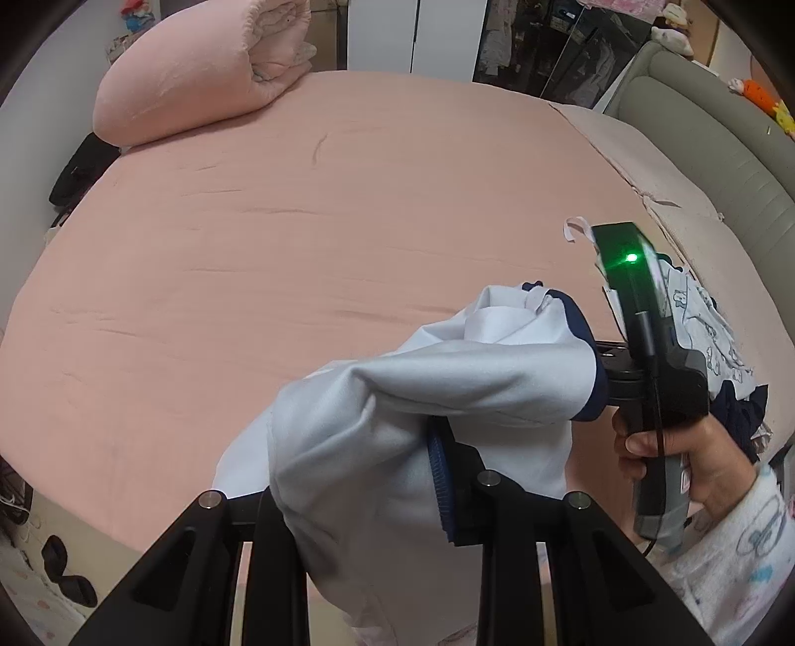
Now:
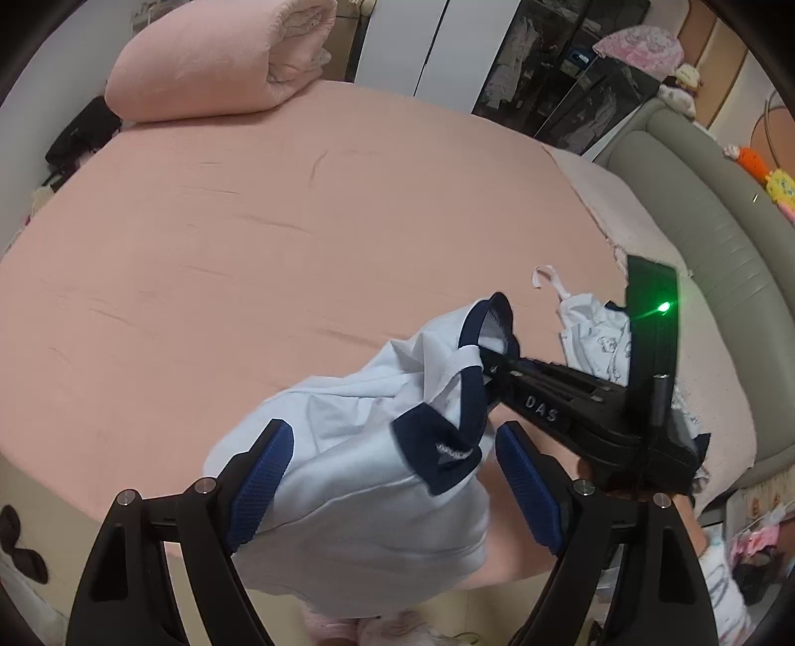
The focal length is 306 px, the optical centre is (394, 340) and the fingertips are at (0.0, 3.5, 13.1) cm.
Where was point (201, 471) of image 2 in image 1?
[215, 475]
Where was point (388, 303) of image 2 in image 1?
[410, 274]
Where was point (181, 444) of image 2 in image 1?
[195, 448]
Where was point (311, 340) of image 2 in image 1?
[328, 323]
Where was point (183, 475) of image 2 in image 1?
[198, 481]
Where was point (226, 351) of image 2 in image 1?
[237, 345]
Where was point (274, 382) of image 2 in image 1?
[290, 372]
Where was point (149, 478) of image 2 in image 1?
[166, 488]
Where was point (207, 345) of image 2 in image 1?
[218, 342]
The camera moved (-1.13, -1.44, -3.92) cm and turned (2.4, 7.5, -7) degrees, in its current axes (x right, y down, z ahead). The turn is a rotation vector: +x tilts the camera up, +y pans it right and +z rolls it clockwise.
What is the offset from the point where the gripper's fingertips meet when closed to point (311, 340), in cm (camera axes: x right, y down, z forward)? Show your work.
Same point in image 1: (328, 323)
Lens distortion: small
With the camera's turn undone = (328, 323) rotated by (-2.4, -7.5, 7) degrees = (287, 325)
Shift in x = 287 − 311 = -24 px
Pixels from centre = 287 − 394 = -107 px
Depth = (focal length × move right − pixels from centre × move ahead) ÷ shift = (306 × (-1.13) − (-107) × (-3.92)) ÷ (-24) = (-345.78 − 419.44) ÷ (-24) = -765.22 ÷ (-24) = 31.9 cm
Right of the camera ≈ -8.9 cm
Down from the camera ≈ 0.0 cm
From the fingertips = (right, down, depth) − fingertips = (-8.9, 0.0, 31.9) − (0.0, 3.5, 13.1) = (-8.9, -3.5, 18.8) cm
If I closed now, would that point be between the fingertips? no
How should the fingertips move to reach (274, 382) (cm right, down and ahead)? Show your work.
Same point in image 1: (290, 372)
Lens distortion: too large to triangulate
Estimated depth ≈ 29.0 cm
Right of the camera ≈ -12.1 cm
Down from the camera ≈ 4.2 cm
From the fingertips = (right, down, depth) − fingertips = (-12.1, 4.2, 29.0) − (0.0, 3.5, 13.1) = (-12.1, 0.7, 15.9) cm
If I closed now, would that point be between the fingertips? no
